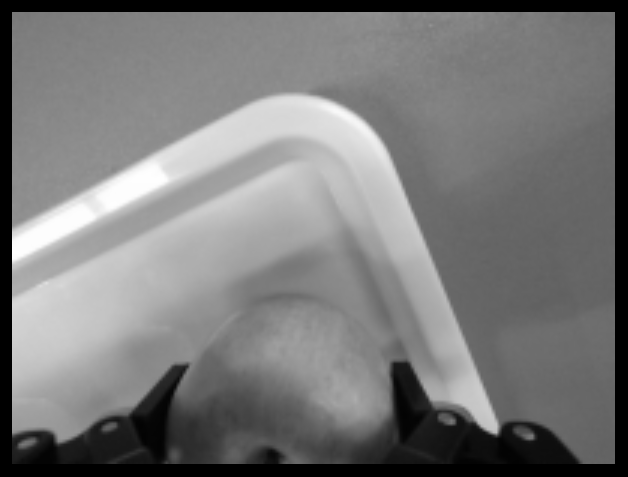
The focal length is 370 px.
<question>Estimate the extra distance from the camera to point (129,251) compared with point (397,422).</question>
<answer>Roughly 0.042 m.</answer>
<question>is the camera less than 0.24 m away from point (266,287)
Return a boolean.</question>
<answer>True</answer>
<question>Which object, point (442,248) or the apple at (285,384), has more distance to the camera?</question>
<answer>Point (442,248).</answer>
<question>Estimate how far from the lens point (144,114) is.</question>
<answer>Roughly 0.152 m.</answer>
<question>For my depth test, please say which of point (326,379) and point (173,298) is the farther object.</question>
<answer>Point (173,298).</answer>
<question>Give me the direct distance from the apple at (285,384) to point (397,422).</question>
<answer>Roughly 0.043 m.</answer>
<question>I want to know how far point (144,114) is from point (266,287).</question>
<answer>Roughly 0.090 m.</answer>
